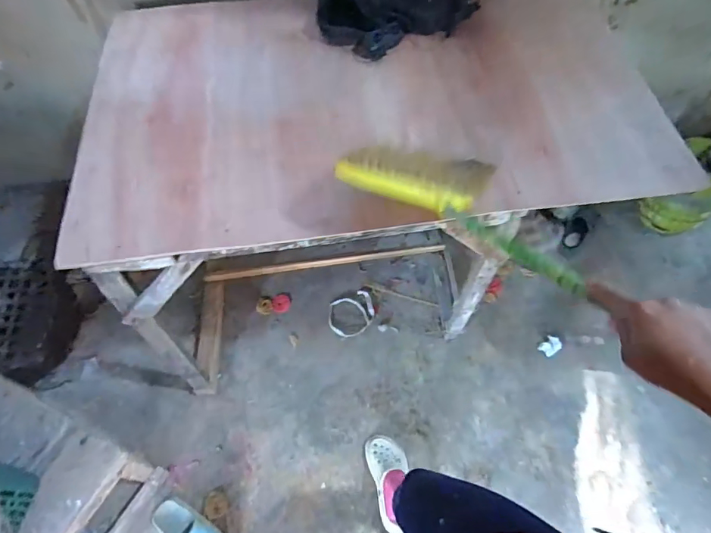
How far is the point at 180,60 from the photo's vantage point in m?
1.15

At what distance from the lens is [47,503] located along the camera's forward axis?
1024 mm

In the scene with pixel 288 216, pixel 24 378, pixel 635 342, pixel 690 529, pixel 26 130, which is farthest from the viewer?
pixel 26 130

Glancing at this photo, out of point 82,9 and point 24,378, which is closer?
point 82,9

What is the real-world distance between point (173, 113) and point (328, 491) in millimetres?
1071

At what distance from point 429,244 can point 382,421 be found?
26.53 inches

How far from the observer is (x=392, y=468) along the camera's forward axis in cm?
129.7

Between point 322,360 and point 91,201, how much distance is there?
0.87 metres

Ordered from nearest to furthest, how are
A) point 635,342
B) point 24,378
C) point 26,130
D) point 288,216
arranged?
point 635,342 → point 288,216 → point 24,378 → point 26,130

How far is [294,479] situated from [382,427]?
0.999 feet

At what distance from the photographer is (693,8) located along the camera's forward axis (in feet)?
5.46

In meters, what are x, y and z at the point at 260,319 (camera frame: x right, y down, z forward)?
(-0.337, 0.189, 1.628)

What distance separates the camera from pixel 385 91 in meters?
1.07

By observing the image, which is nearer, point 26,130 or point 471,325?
point 471,325

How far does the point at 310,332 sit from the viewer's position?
1610 millimetres

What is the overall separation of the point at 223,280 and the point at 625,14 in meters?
1.59

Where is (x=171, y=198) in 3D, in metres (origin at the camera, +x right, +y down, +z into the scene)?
(-0.366, -0.134, 0.922)

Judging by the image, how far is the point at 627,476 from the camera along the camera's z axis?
133.2 centimetres

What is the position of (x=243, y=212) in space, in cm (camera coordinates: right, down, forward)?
(-22.0, -10.6, 90.9)

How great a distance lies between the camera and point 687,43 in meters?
1.74

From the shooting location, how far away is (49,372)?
155.5 cm

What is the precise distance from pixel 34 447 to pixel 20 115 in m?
1.39

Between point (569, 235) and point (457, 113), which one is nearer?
point (457, 113)
